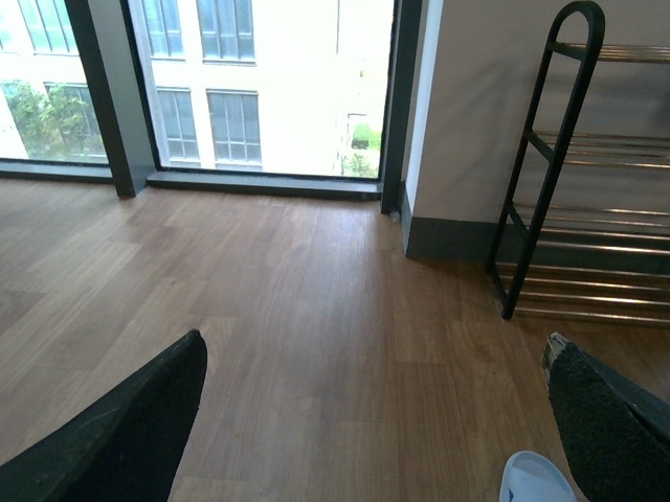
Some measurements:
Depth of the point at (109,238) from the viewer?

Roughly 114.8 centimeters

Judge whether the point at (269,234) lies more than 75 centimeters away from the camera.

Yes

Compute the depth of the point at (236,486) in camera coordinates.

Roughly 56.4 centimeters

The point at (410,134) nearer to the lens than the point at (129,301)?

No

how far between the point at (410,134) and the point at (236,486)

Roughly 97.9 centimeters

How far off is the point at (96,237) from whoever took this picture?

Roughly 115.2 centimeters

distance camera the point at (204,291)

Roughly 93.5 centimeters

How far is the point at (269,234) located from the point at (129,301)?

Roughly 42.3 centimeters

